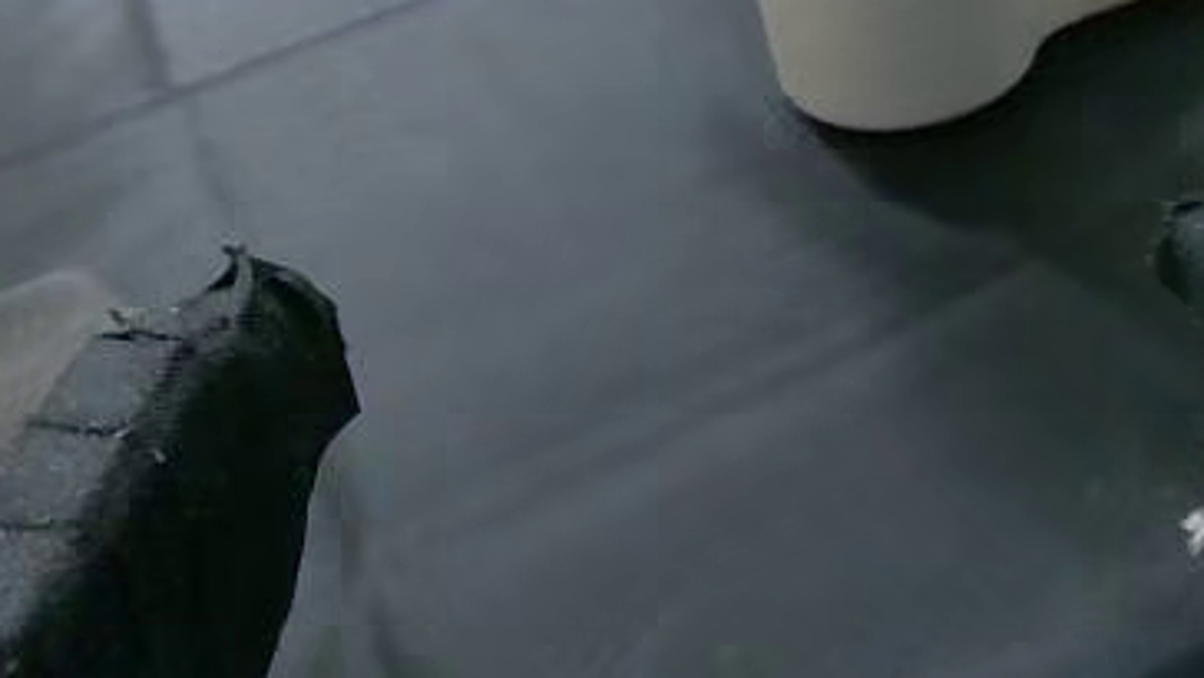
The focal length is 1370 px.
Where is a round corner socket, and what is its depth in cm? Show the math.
Pixel: (891, 47)
Opposite edges: (766, 24), (1047, 9)
Size in the image = sqrt((1047 - 766)**2 + (24 - 9)**2) = 281 px
True size ~ 5.2 cm
Distance = focal length * true size / size in the image = 1370 * 5.2 / 281 = 25.4 cm
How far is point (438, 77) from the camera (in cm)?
31.8
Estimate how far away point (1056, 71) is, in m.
0.261
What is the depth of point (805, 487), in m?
0.186
